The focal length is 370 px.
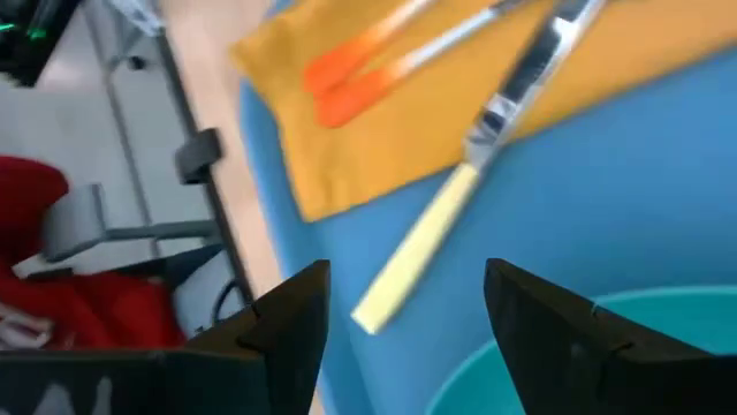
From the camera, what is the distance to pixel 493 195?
18.1 centimetres

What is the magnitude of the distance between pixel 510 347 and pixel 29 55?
582mm

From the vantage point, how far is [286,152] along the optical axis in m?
0.25

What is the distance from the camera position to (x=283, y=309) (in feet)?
0.24

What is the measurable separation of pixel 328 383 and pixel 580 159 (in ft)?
0.62

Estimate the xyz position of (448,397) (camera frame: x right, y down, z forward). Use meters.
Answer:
(0.036, 0.085, 0.168)

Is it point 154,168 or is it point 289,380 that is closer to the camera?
point 289,380

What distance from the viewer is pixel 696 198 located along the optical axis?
139 mm

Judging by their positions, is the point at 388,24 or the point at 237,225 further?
the point at 237,225

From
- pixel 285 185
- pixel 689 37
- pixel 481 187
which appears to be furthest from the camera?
pixel 285 185

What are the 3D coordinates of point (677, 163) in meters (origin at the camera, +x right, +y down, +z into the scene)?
(0.118, -0.018, 0.141)

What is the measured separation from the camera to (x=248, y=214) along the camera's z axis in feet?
0.92

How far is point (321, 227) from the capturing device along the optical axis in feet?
0.80

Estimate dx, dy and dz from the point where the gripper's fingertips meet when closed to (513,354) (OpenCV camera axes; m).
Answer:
(0.024, 0.016, -0.020)

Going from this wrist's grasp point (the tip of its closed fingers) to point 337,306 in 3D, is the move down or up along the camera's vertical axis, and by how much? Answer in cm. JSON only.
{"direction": "down", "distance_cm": 4.3}

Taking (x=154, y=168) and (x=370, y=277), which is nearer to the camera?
(x=370, y=277)

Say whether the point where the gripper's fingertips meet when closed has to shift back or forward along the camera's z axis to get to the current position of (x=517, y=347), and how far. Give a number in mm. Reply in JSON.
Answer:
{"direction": "back", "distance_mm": 23}

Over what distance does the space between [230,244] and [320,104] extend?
142 mm

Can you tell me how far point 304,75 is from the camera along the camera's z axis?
226 mm

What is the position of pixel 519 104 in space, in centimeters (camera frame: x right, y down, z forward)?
(6.8, -4.8, 16.7)

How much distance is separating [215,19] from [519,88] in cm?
23.4

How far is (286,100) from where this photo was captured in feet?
0.78

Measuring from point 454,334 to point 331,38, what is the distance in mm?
179

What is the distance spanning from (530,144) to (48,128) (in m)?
3.38

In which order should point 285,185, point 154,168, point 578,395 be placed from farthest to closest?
point 154,168 → point 285,185 → point 578,395

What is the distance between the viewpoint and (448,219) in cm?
19.1

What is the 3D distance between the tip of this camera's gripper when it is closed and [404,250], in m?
0.10
